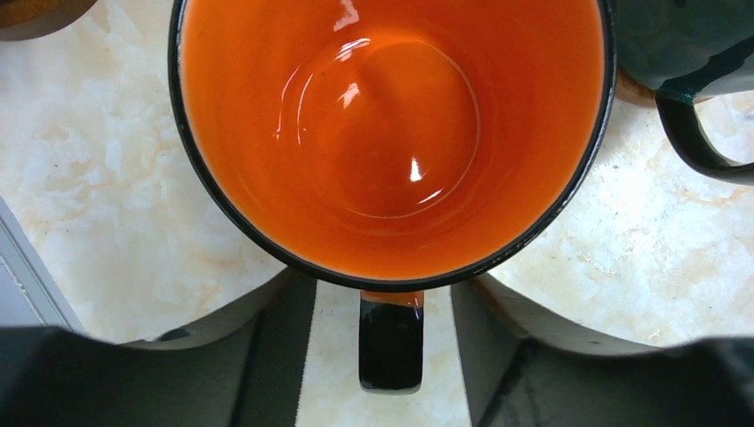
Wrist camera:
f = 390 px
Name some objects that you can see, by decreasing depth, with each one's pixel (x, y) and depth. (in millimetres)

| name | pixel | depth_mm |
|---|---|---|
| orange and black mug | [391, 151] | 152 |
| dark green mug | [685, 52] | 121 |

